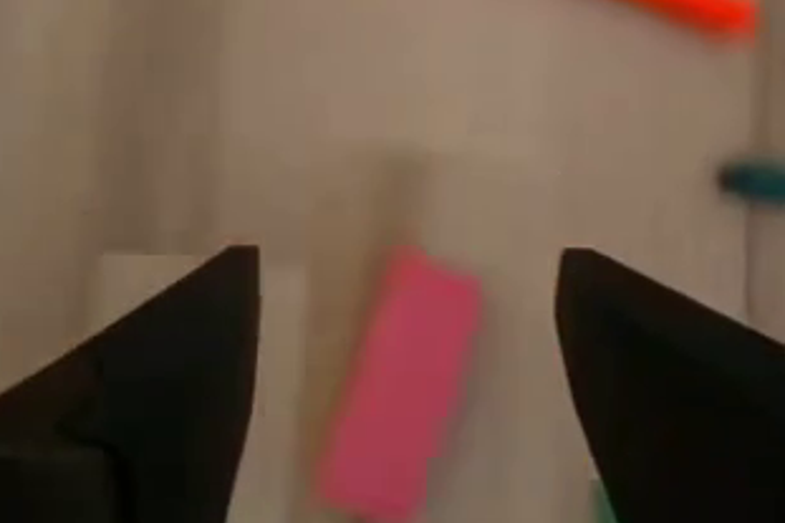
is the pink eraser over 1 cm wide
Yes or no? Yes.
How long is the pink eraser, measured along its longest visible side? 5.2 cm.
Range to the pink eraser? 16.2 cm.
